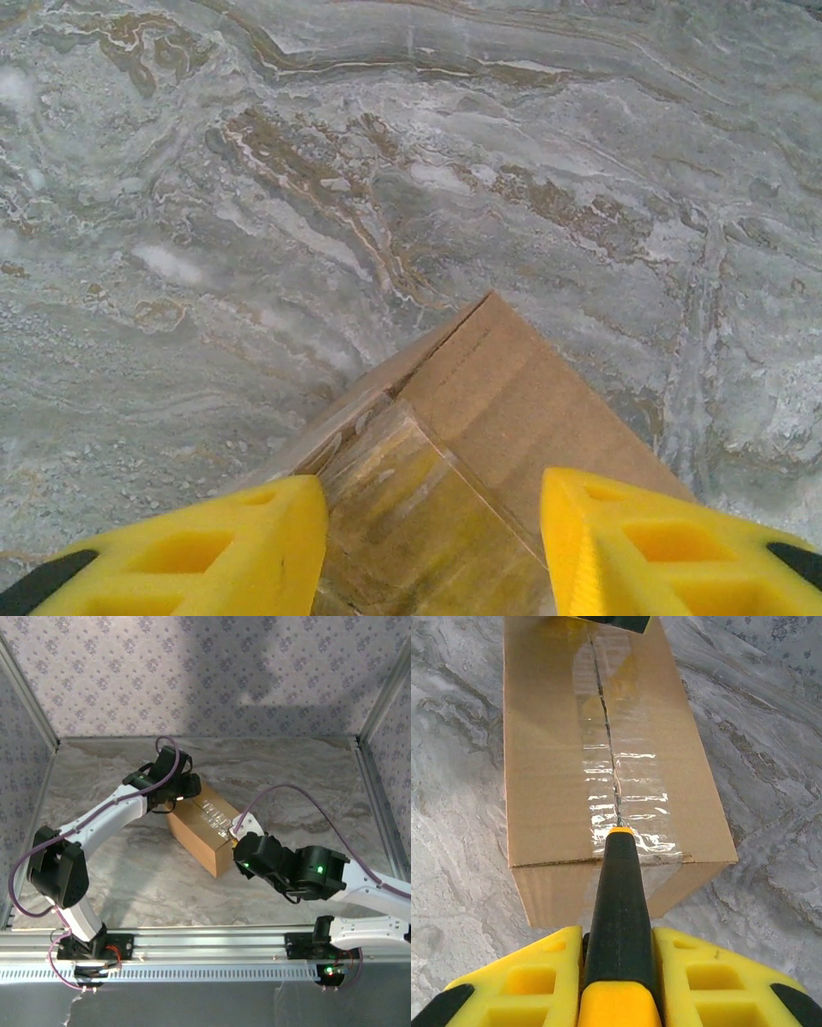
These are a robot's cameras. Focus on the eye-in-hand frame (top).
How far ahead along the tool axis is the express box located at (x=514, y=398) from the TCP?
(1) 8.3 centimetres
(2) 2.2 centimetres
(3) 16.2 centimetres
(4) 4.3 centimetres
2

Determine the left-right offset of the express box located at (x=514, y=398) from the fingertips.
right: 2.0 centimetres

